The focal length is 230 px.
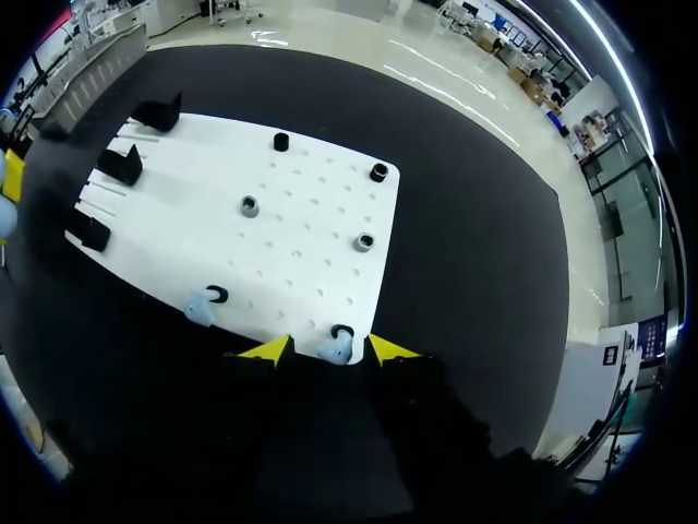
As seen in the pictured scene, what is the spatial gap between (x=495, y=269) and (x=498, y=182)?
12.5 cm

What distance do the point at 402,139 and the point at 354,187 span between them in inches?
3.62

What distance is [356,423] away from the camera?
131 millimetres

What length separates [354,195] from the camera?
16.8 cm

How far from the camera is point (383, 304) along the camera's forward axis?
15.7cm

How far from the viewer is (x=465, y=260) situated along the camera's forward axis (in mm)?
184

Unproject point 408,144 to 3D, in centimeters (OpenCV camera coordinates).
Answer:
(7.3, -11.1, 20.6)

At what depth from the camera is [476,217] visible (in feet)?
0.663

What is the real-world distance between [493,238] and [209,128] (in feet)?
0.968

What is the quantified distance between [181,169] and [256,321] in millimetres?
132

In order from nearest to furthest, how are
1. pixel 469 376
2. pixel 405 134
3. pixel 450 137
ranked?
pixel 469 376 → pixel 405 134 → pixel 450 137

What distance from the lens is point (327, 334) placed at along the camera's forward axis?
14.0 cm

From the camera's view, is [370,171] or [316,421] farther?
[370,171]

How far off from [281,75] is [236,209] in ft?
0.598

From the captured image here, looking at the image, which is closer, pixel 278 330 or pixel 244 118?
pixel 278 330

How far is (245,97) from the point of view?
0.595ft

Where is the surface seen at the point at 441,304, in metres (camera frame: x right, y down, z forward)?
(0.084, 0.039, 0.168)

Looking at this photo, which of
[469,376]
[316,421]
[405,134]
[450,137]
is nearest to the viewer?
[316,421]

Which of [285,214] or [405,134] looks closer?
[285,214]

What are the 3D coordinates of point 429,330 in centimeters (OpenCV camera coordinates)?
(7.1, 5.8, 16.0)

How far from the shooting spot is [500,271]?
194 mm

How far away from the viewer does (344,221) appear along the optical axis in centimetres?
16.1

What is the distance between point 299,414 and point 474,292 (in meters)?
0.174
